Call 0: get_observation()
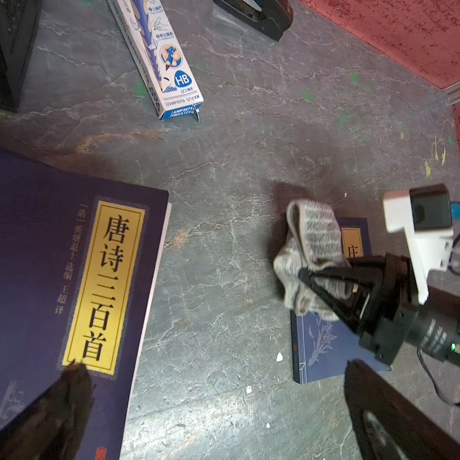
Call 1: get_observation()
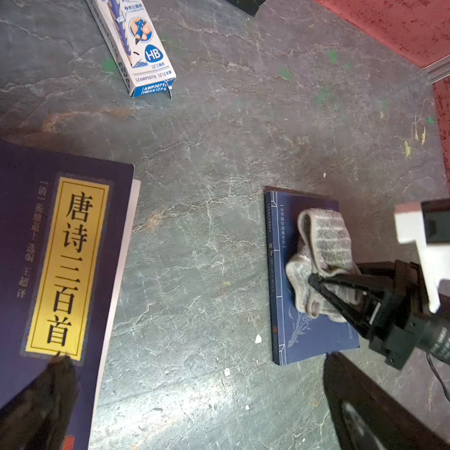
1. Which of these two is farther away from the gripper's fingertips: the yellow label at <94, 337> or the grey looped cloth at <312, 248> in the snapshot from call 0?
grey looped cloth
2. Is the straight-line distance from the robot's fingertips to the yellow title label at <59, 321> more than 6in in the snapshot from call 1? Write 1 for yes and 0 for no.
0
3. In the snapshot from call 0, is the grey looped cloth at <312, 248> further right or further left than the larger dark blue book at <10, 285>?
right
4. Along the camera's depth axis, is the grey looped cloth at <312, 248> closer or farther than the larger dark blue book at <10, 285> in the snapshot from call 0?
farther
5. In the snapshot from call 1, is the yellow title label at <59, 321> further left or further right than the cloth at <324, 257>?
left
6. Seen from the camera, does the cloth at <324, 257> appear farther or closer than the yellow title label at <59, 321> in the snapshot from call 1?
farther
